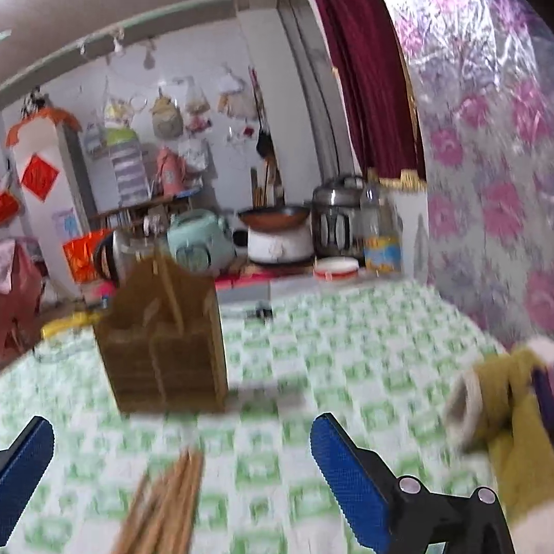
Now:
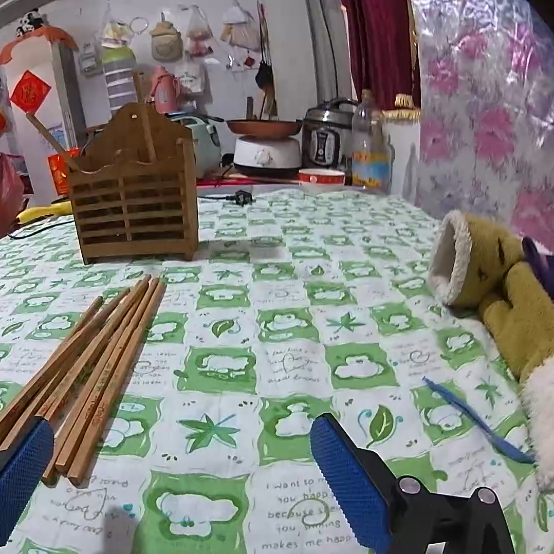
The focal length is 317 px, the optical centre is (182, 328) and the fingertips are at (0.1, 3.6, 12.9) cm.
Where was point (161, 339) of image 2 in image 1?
[208, 525]
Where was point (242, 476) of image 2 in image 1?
out of view
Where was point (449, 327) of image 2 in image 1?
[456, 474]
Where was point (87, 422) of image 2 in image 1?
out of view
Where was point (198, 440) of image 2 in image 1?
out of view
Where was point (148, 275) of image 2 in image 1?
[187, 447]
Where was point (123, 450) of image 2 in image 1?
out of view
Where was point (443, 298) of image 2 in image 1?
[454, 444]
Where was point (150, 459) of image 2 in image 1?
out of view
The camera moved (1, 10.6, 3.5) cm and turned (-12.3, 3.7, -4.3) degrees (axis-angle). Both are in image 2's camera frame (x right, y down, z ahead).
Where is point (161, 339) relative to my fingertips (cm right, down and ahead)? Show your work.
In image 1: (208, 525)
Lens distortion: too large to triangulate
Estimated depth ≈ 22.3 cm
Right of the camera = (x − centre x) × depth ÷ focal length = (161 − 182) × 22.3 ÷ 317 = -1.5 cm
Down from the camera = (y − centre y) × depth ÷ focal length = (339 − 328) × 22.3 ÷ 317 = 0.8 cm
Offset = (right, down, depth) − fingertips = (-1.5, 0.8, 22.3) − (0.1, 3.6, 12.9) = (-1.6, -2.8, 9.4) cm
If I closed now, would that point be between the fingertips? no
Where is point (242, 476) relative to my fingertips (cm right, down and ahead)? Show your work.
In image 1: out of view, so can't triangulate
Estimated depth ≈ 12.6 cm
Right of the camera ≈ 2.6 cm
Down from the camera ≈ 6.5 cm
Offset = (right, down, depth) − fingertips = (2.6, 6.5, 12.6) − (0.1, 3.6, 12.9) = (2.5, 2.9, -0.3) cm
If I closed now, would that point be between the fingertips? no
